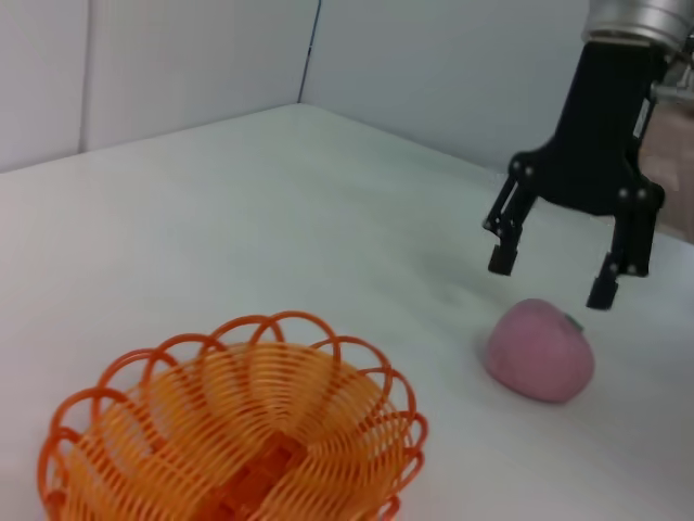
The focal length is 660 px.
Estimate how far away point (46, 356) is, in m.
0.325
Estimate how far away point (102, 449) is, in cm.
25.5
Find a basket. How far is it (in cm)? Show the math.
Position in the image: (233, 439)
Edges: (53, 416), (423, 416)
Span in the image = 423 − 53 = 370 px
Physical span ≈ 15.6 cm
Depth = focal length × physical span ÷ span in the image = 660 × 15.6 ÷ 370 = 27.8 cm
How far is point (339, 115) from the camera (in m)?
0.866
